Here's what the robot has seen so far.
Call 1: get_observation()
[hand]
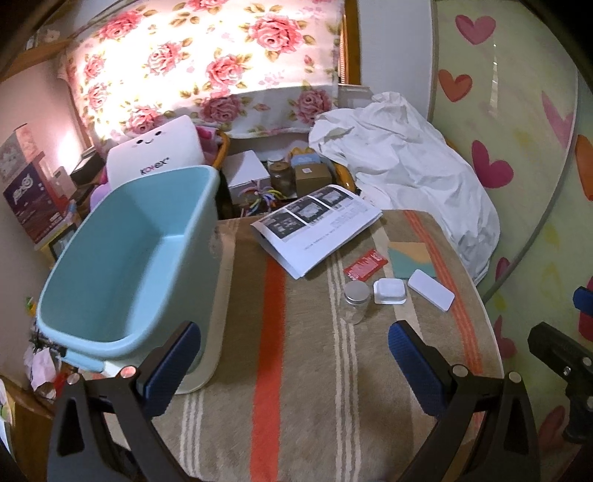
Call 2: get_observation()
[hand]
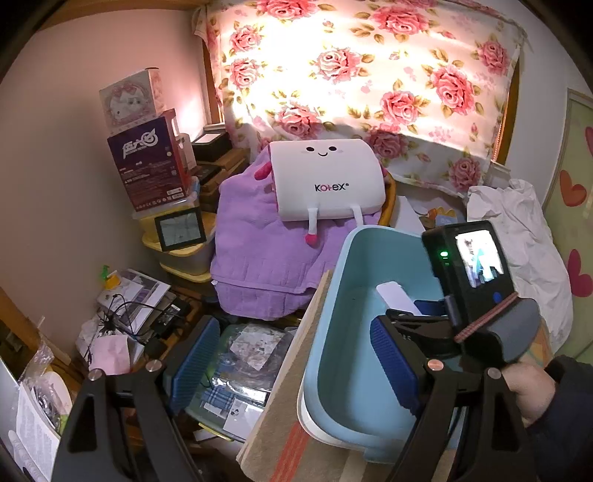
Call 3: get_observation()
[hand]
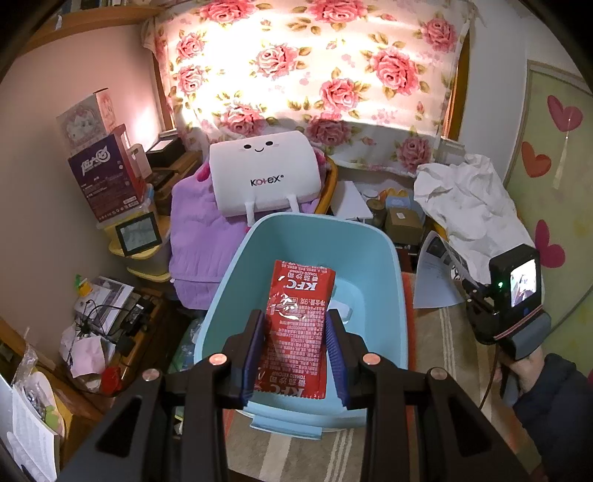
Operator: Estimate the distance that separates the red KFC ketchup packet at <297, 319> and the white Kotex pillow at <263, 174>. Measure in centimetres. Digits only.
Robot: 66
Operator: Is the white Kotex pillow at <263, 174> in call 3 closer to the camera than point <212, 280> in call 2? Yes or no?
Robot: yes
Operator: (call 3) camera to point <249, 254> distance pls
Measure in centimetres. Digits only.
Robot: 37
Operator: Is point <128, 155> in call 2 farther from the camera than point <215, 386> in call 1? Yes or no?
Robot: yes
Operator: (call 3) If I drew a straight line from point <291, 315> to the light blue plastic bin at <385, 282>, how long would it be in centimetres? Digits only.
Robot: 28
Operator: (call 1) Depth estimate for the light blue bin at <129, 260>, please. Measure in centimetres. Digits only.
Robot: 39
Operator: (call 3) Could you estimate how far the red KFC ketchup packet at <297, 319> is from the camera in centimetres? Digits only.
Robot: 11
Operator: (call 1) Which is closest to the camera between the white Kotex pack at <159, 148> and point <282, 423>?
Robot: point <282, 423>
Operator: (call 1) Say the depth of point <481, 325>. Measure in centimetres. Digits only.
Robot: 26
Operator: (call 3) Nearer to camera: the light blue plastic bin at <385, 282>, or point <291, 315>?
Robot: point <291, 315>
